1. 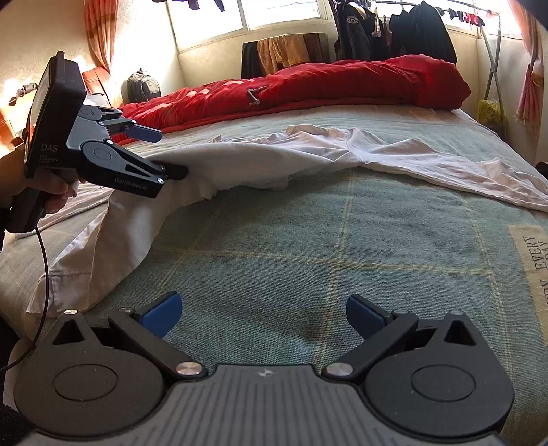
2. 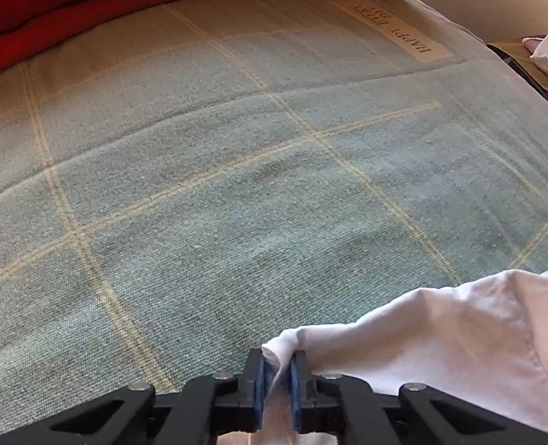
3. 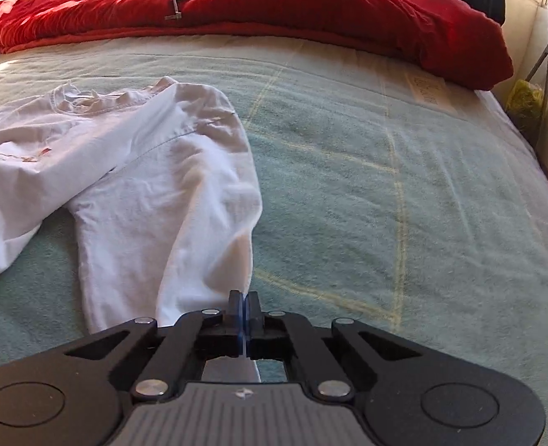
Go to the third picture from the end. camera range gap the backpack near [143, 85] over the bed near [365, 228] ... 139 centimeters.
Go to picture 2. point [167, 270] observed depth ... 18 centimeters.
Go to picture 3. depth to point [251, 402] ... 5 centimeters.
